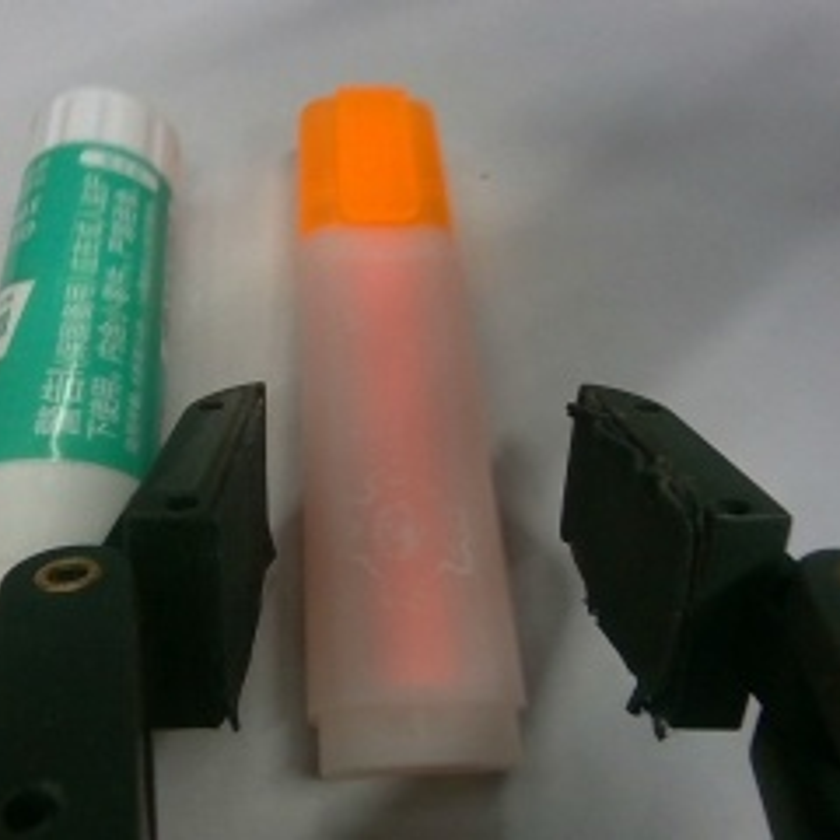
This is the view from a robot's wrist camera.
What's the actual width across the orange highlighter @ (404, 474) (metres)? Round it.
Close to 0.03 metres.
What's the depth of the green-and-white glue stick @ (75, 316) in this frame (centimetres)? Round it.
The camera is 10 centimetres from the green-and-white glue stick @ (75, 316).
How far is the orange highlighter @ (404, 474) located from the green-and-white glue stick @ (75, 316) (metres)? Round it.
approx 0.05 metres
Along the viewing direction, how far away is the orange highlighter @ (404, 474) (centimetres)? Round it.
Close to 10 centimetres.
